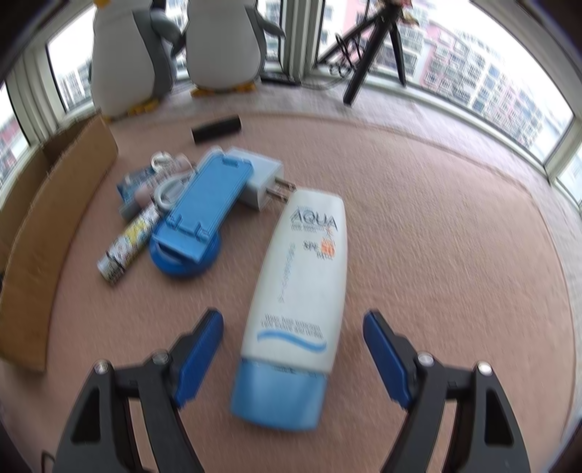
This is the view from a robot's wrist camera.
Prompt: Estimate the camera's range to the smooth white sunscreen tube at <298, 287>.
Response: 10.6cm.

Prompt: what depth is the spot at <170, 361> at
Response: 6.7cm.

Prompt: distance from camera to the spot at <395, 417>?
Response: 9.7cm.

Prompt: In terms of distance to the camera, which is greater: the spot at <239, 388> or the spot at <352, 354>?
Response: The spot at <352, 354>.

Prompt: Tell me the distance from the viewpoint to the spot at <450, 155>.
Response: 23.4cm.

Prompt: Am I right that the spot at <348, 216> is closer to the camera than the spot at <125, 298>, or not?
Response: No.

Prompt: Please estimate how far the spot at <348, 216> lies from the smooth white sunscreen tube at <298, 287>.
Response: 8.2cm.

